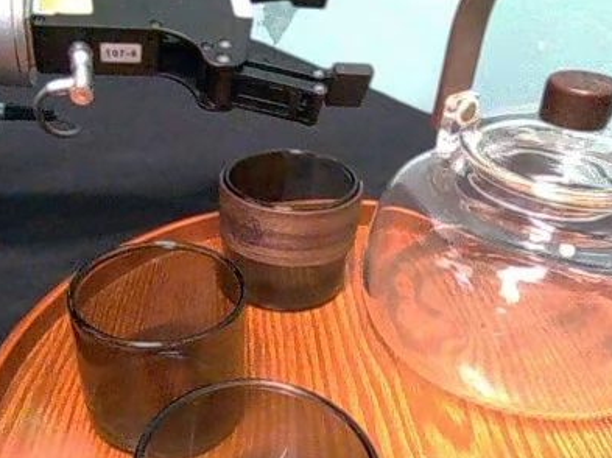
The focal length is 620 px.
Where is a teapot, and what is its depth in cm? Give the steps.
Position in the image: (539, 270)
Edges: (540, 102), (540, 416)
Apparent span = 416 - 102 = 314 px
Physical span: about 12.3 cm
Depth = focal length * physical span / apparent span = 620 * 12.3 / 314 = 24.3 cm
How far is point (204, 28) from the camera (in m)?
0.270
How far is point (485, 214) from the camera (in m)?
0.234
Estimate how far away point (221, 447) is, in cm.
19.4
